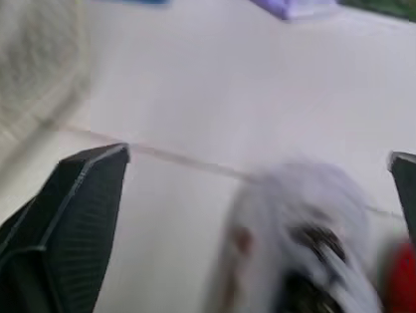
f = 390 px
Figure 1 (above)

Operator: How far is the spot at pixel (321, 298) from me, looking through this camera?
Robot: Maybe 7.1 in.
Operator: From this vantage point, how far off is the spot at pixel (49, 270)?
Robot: Depth: 2.4 in.
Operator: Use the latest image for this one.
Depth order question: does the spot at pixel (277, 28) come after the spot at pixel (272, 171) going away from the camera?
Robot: Yep.
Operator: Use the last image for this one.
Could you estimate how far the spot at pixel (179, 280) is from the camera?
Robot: Its depth is about 8.0 in.
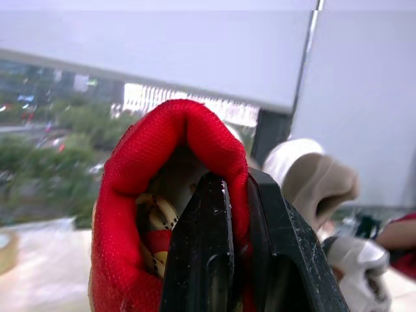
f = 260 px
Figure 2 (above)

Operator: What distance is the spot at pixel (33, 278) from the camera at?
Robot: That's 16.6 in.
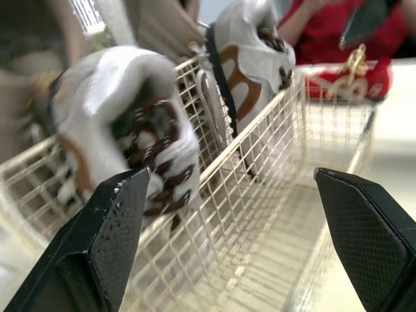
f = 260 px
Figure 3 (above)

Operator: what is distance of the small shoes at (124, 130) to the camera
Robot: 4.6 in.
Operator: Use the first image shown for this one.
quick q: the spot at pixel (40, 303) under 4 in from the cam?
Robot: Yep.
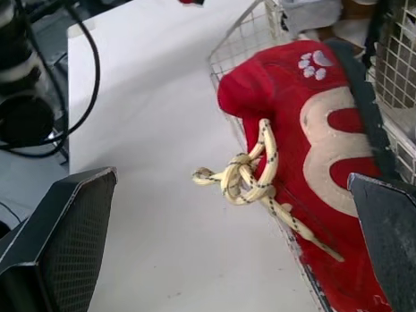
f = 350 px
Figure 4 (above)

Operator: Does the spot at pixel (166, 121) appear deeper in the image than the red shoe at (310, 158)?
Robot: Yep.
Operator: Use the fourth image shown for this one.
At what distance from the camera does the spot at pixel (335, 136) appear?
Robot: 6.1 in.
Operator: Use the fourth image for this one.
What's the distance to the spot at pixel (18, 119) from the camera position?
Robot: Roughly 14.4 in from the viewpoint.
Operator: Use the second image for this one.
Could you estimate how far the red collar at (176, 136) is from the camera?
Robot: Depth: 3.1 in.
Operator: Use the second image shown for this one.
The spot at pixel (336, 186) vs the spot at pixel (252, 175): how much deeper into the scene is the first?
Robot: About 7.6 in further away.
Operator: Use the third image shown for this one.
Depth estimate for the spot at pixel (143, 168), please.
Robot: Depth: 3.8 in.
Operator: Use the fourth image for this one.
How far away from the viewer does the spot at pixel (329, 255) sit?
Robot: 6.3 in from the camera.
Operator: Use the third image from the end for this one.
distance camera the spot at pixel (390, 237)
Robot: Estimated at 35.6 in.
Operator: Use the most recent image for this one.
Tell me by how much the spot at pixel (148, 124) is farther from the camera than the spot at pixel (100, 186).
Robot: 14.2 in behind.
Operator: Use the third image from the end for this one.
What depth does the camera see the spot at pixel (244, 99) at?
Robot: About 42.3 in.
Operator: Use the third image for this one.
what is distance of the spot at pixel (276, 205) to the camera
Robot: Maybe 12.0 in.
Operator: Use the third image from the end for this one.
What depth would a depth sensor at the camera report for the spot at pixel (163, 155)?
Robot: Around 3.1 in.
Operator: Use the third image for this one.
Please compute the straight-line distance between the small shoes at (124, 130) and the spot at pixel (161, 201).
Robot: Around 1.5 in.
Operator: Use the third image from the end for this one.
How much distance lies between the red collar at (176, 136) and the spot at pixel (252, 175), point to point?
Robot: Approximately 1.1 in.
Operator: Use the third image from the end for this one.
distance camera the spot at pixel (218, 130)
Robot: About 3.0 in.
